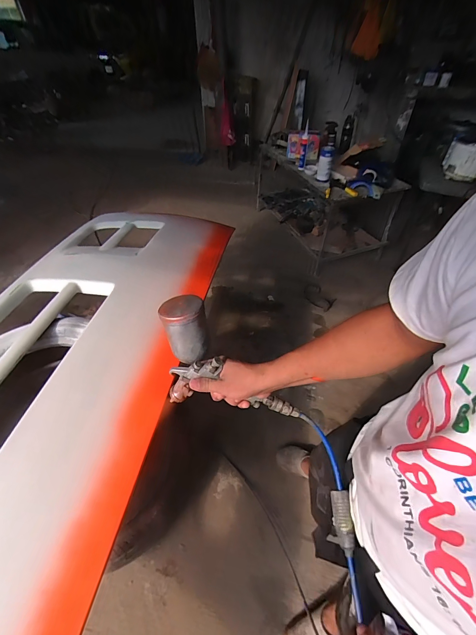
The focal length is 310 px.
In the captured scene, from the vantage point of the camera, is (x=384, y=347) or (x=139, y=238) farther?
(x=139, y=238)

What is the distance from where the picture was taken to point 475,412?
22.7 cm

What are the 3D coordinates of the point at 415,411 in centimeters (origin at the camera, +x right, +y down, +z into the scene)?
(20.1, 10.6, 34.6)

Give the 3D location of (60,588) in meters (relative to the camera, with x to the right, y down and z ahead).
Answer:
(-0.309, 0.472, 0.532)

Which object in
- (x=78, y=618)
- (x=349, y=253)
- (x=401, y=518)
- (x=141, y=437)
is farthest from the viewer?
(x=349, y=253)

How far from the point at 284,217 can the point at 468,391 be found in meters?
2.47

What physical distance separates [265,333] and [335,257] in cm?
79.5

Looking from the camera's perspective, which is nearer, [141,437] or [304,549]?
[141,437]

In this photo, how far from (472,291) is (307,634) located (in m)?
1.18

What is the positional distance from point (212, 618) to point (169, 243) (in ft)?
4.31

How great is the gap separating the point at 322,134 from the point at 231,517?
2.50m

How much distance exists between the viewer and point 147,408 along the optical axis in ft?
2.37

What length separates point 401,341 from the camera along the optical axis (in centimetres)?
44.2

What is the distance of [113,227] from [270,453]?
123.0cm

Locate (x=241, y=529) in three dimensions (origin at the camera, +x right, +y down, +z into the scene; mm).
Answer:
(14, 802, 1157)

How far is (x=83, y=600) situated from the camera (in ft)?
1.71

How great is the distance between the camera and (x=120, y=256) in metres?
1.18

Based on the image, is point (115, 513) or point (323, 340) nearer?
point (323, 340)

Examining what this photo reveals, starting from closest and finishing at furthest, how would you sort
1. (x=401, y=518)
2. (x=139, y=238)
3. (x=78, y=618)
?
(x=401, y=518), (x=78, y=618), (x=139, y=238)

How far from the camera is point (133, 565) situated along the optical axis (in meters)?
1.08

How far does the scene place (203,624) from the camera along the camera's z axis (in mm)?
983

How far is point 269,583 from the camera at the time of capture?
105.3 cm

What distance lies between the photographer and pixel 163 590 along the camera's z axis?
40.96 inches
